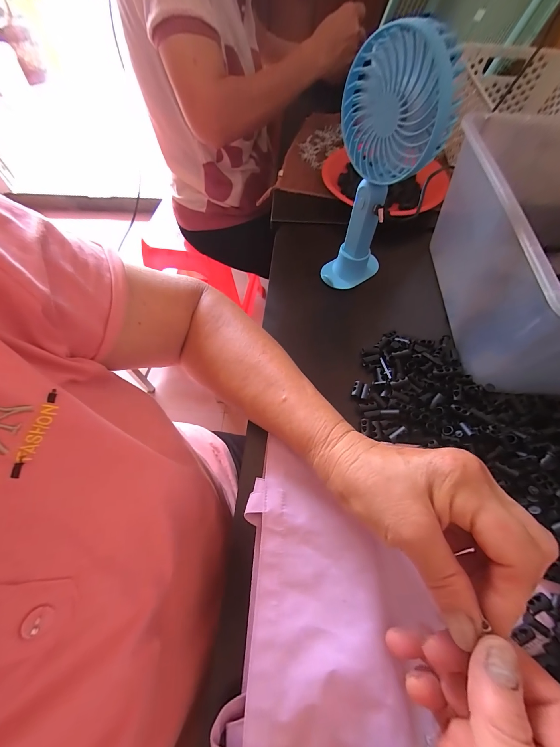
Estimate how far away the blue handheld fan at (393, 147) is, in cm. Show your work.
Endpoints: (407, 17), (375, 274)
True size: about 27.4 cm
Apparent size = sqrt((407 - 375)^2 + (274 - 17)^2) = 259 px
Focal length: about 280 px
Depth = focal length * true size / apparent size = 280 * 27.4 / 259 = 29.6 cm
